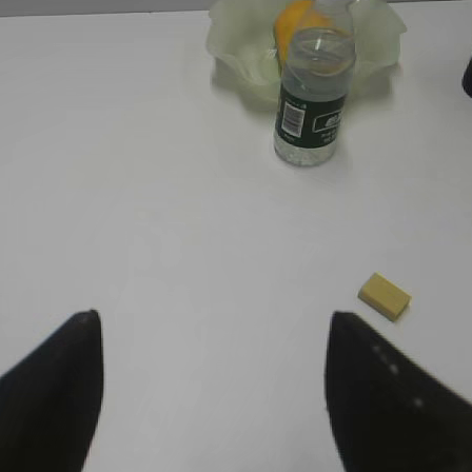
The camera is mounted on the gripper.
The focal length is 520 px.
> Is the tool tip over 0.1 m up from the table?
Yep
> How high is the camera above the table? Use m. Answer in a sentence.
It's 0.338 m up.
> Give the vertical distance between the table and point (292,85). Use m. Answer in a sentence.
It's 0.083 m up.
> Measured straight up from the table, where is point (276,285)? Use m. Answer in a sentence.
Its height is 0.000 m.
